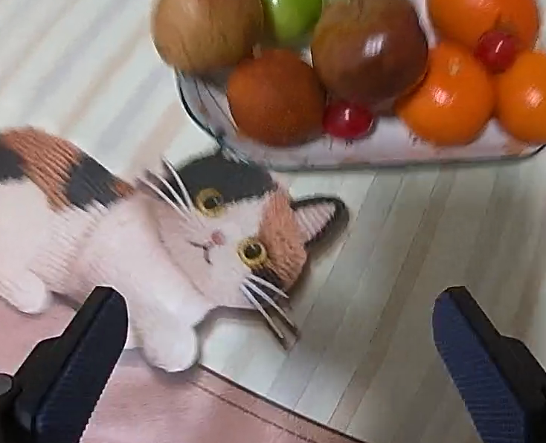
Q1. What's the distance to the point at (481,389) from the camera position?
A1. 8.7 cm

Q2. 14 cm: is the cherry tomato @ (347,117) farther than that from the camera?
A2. yes

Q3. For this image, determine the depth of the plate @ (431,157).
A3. 26.8 cm

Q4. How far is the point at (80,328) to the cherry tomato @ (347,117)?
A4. 20.7 cm

